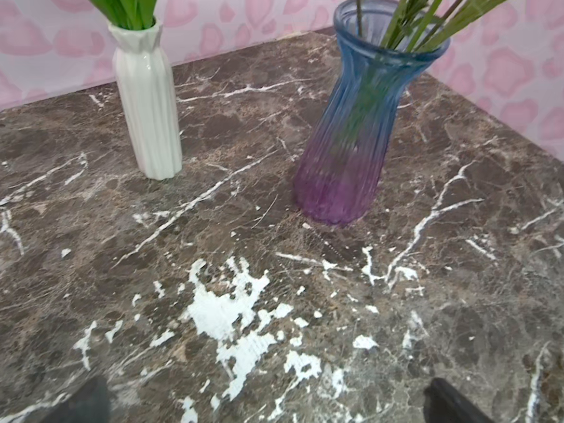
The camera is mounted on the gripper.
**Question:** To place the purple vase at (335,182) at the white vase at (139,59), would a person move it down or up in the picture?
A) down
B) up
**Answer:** B)

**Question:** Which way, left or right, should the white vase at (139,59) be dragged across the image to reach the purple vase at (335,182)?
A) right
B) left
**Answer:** A)

